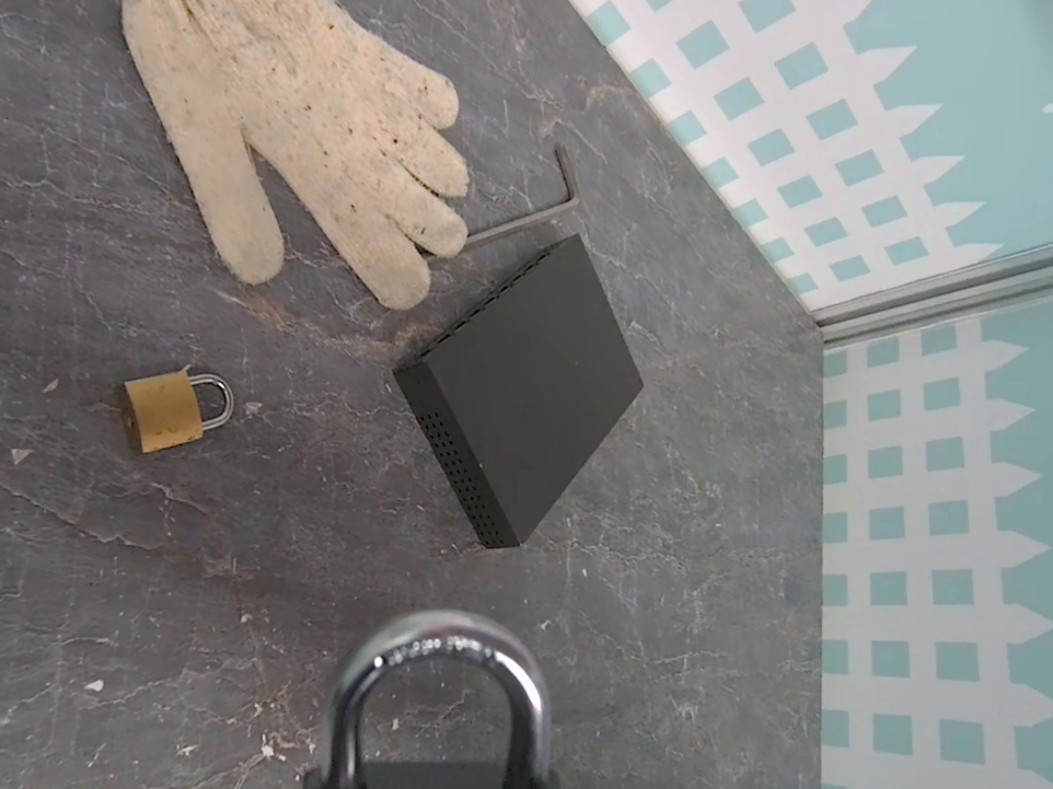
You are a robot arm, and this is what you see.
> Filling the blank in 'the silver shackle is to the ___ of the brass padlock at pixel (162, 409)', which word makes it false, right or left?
Left.
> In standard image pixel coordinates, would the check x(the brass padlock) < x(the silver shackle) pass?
Yes.
